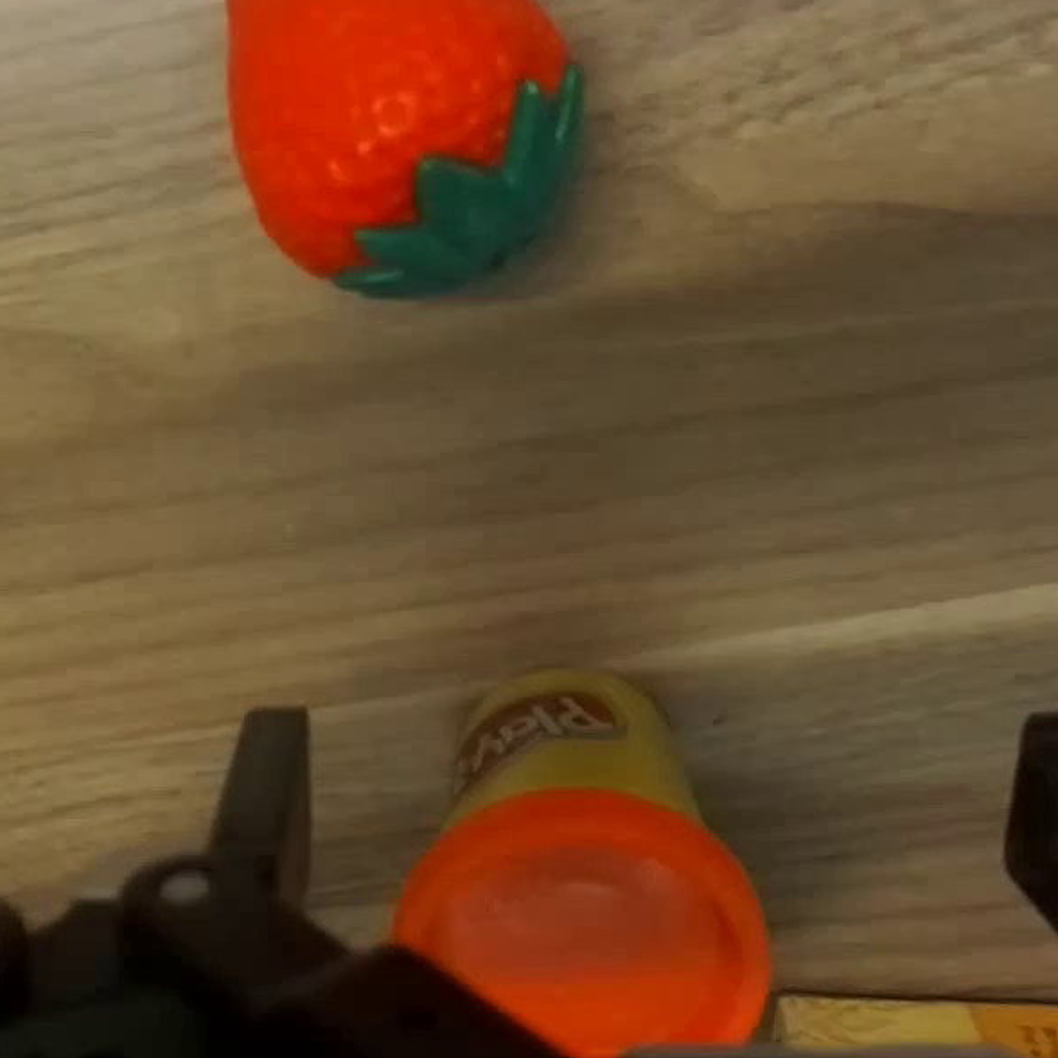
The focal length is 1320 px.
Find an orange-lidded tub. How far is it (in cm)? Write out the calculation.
Pixel: (582, 906)
Endpoints: (452, 813), (765, 930)
Span in the image = sqrt((765 - 452)^2 + (930 - 813)^2) = 334 px
True span: about 4.3 cm
Depth = focal length * true span / span in the image = 1320 * 4.3 / 334 = 17.0 cm
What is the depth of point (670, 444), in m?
0.204
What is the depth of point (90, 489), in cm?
21.5
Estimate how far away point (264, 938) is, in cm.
10.7
